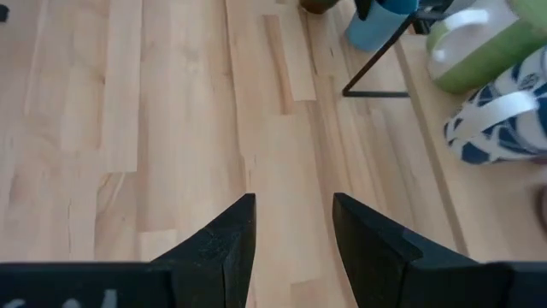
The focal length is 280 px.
Q1. tcp to the patterned white-blue mug at [514, 93] along the approach axis, how far
Roughly is fine.
A1. 12 cm.

Q2. Seen from my wrist camera, is the patterned white-blue mug at [514, 93] above or below my line, and how far? Roughly is fine.
A2. Up by 3 cm.

Q3. Which direction, left or right, aligns the end effector with the patterned white-blue mug at [514, 93]?
A3. Right.

